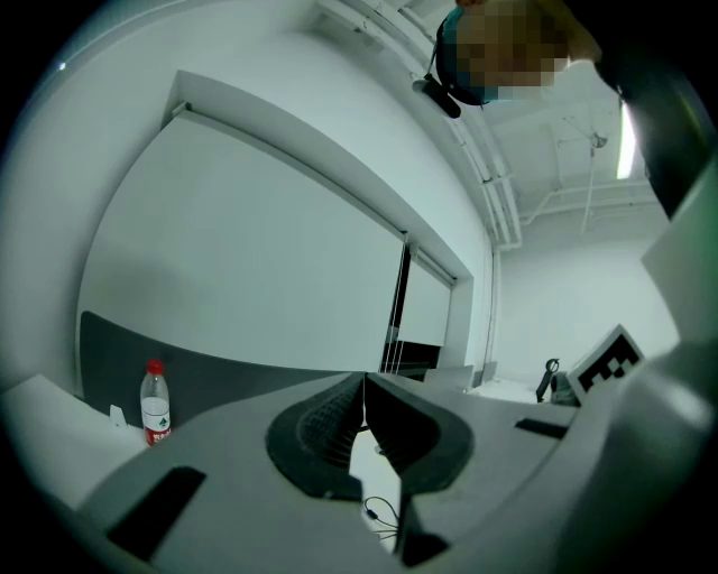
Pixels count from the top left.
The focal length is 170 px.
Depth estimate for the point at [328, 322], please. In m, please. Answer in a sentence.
From where the picture was taken, the point at [328, 322] is about 0.633 metres away.

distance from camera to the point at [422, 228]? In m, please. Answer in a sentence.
In this image, the depth of the point at [422, 228] is roughly 0.885 metres.

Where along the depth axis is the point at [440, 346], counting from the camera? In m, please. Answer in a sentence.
Relative to the camera, the point at [440, 346] sits at a depth of 1.312 metres.

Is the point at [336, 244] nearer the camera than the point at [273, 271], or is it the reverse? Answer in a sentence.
Measured from the camera, the closer of the point at [336, 244] and the point at [273, 271] is the point at [273, 271].

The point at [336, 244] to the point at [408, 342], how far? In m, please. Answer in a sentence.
The straight-line distance between the point at [336, 244] and the point at [408, 342] is 0.827 metres.

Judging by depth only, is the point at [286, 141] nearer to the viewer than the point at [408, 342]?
Yes.

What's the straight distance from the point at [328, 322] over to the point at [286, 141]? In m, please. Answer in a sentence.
Taking depth into account, the point at [328, 322] and the point at [286, 141] are 0.730 metres apart.

